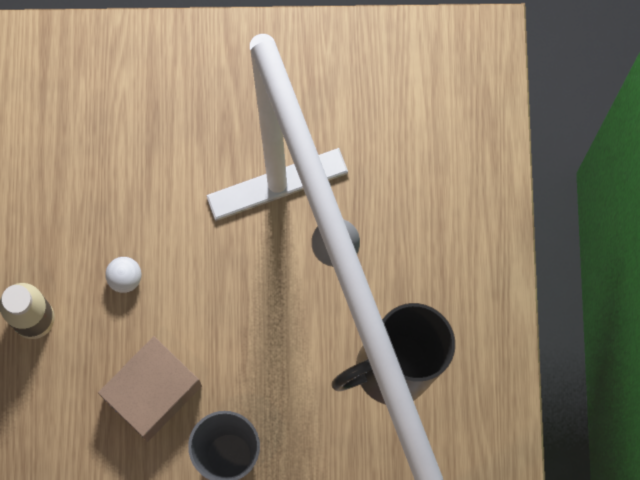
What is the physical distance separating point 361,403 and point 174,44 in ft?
1.54

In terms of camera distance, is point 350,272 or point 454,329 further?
point 454,329

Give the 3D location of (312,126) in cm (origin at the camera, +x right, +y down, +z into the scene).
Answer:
(-0.9, -13.0, 198.8)

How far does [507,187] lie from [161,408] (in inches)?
18.32

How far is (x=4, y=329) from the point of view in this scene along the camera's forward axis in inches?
76.18

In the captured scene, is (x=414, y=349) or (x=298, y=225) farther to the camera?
(x=298, y=225)

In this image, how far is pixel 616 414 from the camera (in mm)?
2432

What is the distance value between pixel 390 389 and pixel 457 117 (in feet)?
2.04

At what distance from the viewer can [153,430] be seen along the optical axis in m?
1.88

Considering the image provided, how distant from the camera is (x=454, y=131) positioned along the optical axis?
1.99 metres

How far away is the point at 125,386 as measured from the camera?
1868 millimetres

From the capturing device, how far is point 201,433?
1840 mm

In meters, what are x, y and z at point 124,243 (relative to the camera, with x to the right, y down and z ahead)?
(-0.221, 0.004, 1.957)

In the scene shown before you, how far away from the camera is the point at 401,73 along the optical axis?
200.2 centimetres

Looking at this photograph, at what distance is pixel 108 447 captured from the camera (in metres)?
1.90

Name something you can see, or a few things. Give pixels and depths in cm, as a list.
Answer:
- bottle (27, 311): 184.4 cm
- mug (413, 349): 157.5 cm

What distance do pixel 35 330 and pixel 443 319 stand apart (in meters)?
0.58

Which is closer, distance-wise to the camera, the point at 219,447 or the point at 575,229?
the point at 219,447
